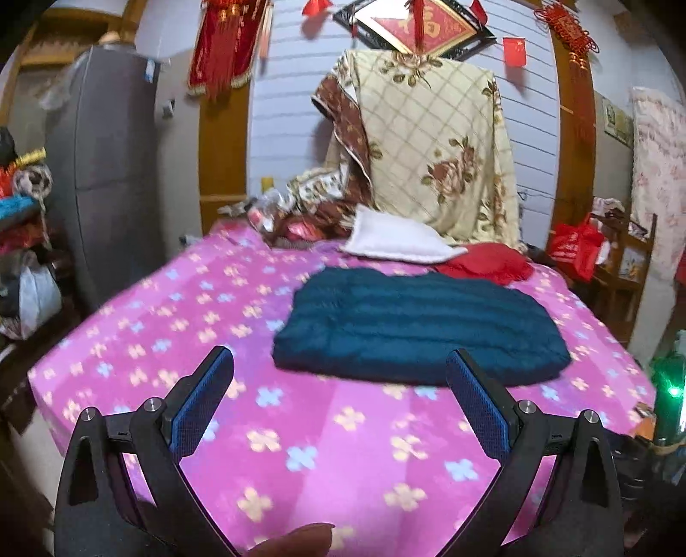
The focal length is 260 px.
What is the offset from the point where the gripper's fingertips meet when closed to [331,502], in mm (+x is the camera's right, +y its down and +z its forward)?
(-8, 192, 67)

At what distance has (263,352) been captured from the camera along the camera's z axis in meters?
0.440

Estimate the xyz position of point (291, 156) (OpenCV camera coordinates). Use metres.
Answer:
(-0.251, -0.651, 1.268)

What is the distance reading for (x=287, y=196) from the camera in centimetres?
111.0

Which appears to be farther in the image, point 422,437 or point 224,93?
point 224,93

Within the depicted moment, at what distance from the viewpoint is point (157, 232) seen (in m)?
1.378

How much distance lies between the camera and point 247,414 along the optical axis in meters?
0.303

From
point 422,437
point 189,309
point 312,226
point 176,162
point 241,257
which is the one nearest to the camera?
point 422,437

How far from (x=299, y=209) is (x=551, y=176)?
1.396 meters

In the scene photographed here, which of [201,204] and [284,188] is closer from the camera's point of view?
[284,188]

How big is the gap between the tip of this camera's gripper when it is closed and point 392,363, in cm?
24.5

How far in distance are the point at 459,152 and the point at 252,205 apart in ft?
3.184

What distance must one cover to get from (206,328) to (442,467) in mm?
483

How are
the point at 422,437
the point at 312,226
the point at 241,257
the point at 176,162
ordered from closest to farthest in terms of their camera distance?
the point at 422,437 → the point at 241,257 → the point at 312,226 → the point at 176,162

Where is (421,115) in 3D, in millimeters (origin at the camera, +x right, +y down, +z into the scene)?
(363, -729, 968)

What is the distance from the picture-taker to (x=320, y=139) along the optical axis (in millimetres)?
1214

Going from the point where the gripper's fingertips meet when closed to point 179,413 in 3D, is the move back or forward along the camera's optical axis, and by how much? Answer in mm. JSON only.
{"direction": "back", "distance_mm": 67}

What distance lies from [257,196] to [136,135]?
0.810 m

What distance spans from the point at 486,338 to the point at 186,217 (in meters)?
1.748

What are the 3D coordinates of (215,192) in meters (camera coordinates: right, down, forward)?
(-0.729, -0.517, 1.371)

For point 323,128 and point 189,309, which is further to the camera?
point 323,128

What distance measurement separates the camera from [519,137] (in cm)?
101.4

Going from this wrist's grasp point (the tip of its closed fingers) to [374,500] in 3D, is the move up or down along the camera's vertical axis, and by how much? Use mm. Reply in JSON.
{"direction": "down", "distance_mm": 192}

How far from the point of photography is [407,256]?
2.823ft

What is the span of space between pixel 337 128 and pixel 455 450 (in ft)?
3.881

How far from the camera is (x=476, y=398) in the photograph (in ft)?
0.264

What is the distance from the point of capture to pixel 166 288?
61.2 centimetres
